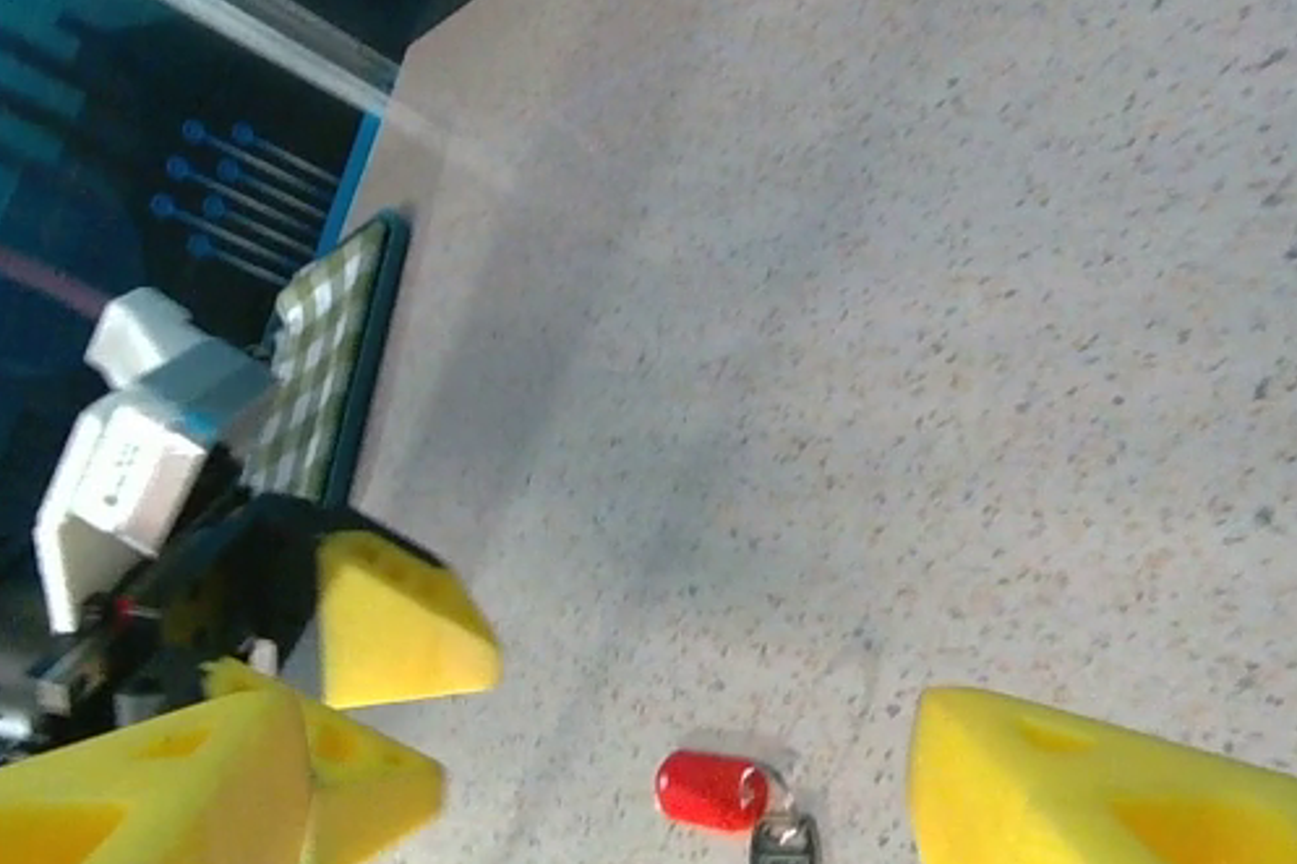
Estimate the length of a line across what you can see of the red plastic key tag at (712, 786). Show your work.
Real span ≈ 2.3 cm
Opposite edges: (706, 830), (717, 755)
Span in the image = sqrt((717 - 706)^2 + (830 - 755)^2) = 76 px
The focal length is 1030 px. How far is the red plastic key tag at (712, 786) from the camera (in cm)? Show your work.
Distance from the camera = focal length * real span / span in the image = 1030 * 2.3 / 76 = 31.2 cm
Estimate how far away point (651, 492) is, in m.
0.415
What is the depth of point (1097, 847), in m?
0.063
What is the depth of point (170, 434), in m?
0.226
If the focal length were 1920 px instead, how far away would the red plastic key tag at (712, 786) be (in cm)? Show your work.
Distance from the camera = focal length * real span / span in the image = 1920 * 2.3 / 76 = 58.1 cm
